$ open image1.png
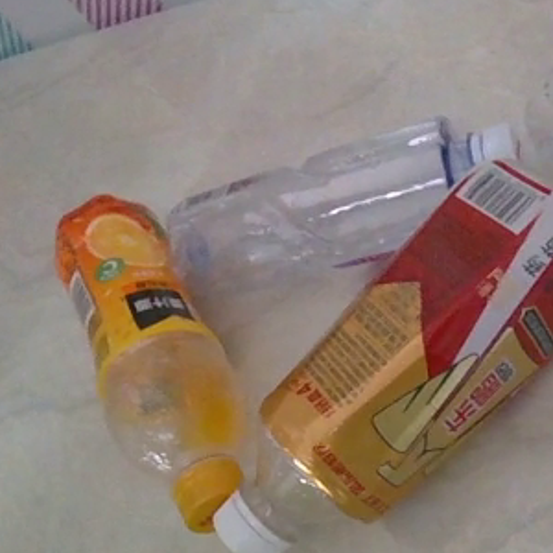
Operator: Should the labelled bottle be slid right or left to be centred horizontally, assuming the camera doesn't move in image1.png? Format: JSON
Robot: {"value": "right"}
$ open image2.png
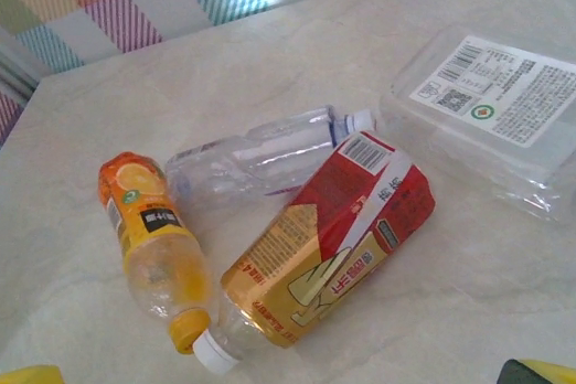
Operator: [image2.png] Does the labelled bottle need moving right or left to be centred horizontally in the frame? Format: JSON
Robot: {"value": "right"}
